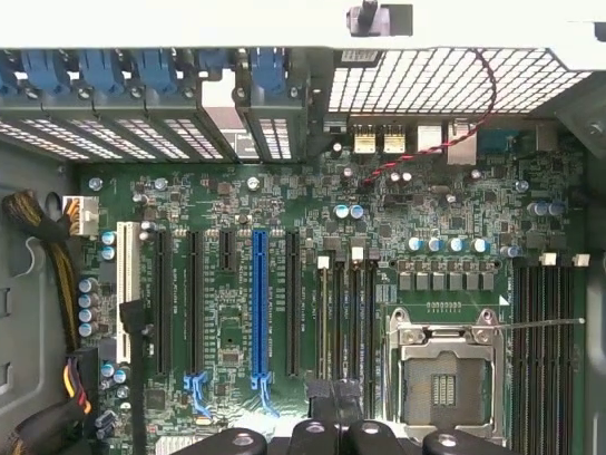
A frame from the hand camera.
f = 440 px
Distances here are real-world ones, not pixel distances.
Between the point at (196,88) and the point at (250,28), the distance is 0.049 m.
Between the point at (250,28) and the point at (233,166), the nearer to the camera turns out to be the point at (250,28).
Given the point at (390,203) and the point at (196,88), the farther one from the lens is the point at (390,203).
Looking through the camera, the point at (110,405) is about 0.274 m away.
The point at (110,405) and the point at (390,203) are 0.218 m apart.
